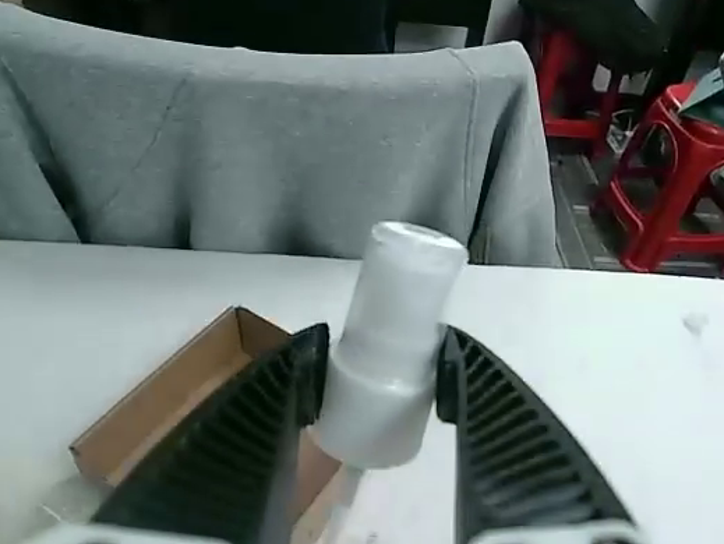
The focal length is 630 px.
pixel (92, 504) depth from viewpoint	44 cm.
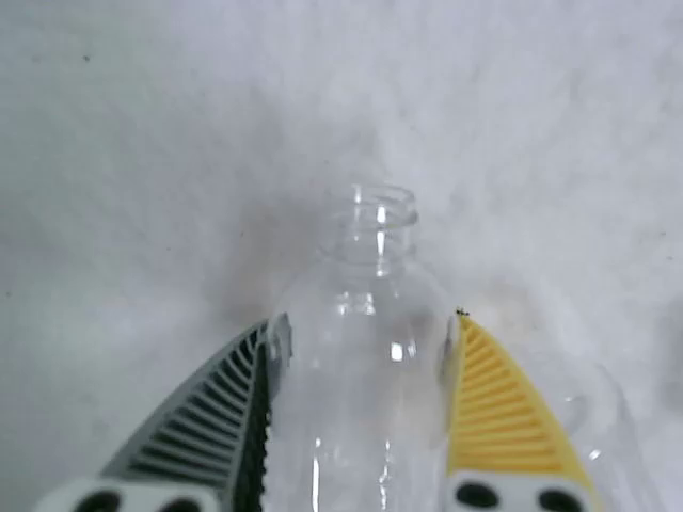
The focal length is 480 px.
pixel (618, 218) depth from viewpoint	13 cm.
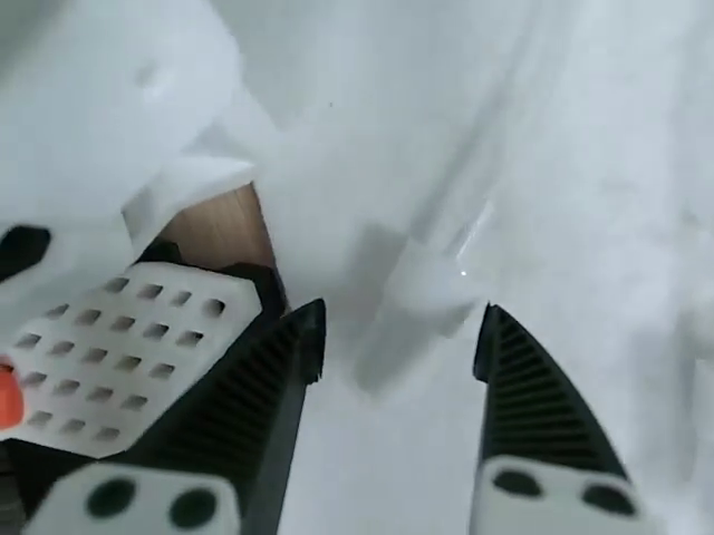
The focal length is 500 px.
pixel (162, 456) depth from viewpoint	9 cm.
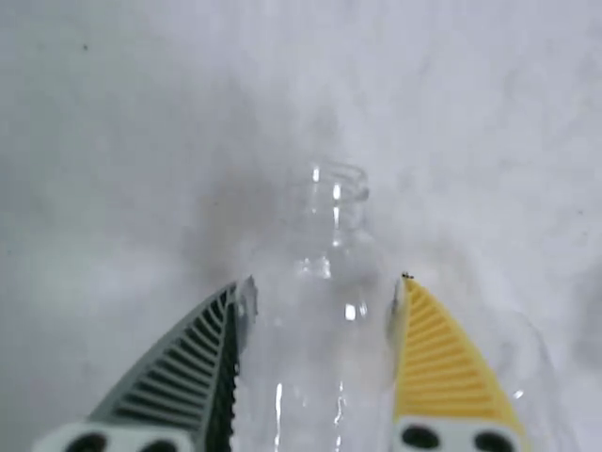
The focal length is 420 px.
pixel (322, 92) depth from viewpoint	12 cm.
